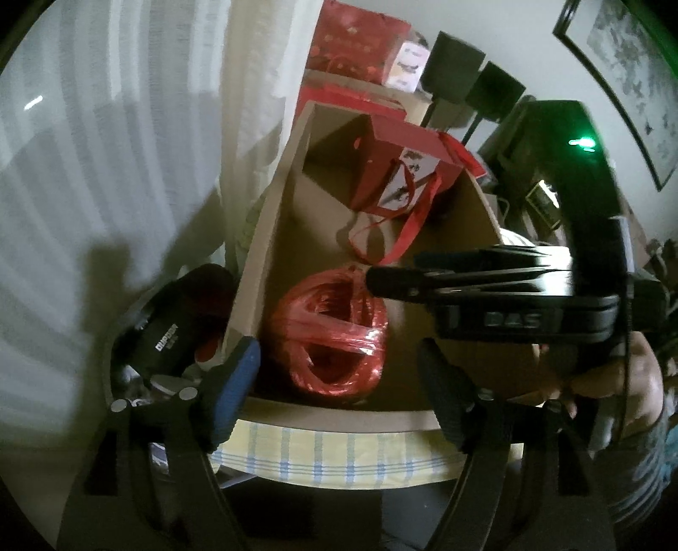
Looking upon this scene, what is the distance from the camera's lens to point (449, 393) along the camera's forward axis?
0.076m

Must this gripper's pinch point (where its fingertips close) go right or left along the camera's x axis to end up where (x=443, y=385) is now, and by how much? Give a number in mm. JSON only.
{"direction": "right", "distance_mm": 38}

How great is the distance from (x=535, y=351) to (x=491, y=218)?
0.157m

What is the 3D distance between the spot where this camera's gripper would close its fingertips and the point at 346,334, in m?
0.042

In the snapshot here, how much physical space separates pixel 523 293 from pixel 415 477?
22.2 cm

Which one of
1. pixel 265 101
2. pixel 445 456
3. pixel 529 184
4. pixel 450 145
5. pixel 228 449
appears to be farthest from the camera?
pixel 529 184

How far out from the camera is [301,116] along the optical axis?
11.21 inches

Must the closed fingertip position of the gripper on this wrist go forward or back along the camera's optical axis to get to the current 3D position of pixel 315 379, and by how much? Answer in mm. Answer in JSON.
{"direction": "forward", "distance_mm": 20}

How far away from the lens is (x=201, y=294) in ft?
1.493

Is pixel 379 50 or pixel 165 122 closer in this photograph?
pixel 165 122

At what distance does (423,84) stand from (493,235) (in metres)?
0.685

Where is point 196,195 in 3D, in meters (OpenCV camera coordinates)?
(-0.219, -0.122, 0.356)

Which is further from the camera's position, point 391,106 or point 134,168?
point 391,106

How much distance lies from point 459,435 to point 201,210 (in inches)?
17.61

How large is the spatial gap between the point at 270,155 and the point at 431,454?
46.0 cm

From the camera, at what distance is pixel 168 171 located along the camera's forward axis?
0.292 meters

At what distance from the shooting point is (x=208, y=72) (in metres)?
0.210

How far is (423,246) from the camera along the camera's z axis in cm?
35.5

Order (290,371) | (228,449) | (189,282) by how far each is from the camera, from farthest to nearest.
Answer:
(189,282)
(228,449)
(290,371)

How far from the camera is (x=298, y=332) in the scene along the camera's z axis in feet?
0.541

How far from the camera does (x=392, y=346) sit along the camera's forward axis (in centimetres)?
26.3

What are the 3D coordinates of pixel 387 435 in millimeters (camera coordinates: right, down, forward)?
(49, 155, 213)

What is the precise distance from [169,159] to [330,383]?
338 millimetres

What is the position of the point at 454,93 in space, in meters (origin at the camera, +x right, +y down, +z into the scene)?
(0.381, -0.577, 0.631)

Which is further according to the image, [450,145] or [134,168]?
[450,145]

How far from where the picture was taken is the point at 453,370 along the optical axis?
0.086 m

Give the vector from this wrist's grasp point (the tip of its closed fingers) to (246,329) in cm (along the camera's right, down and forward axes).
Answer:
(-4.8, -0.4, 0.3)
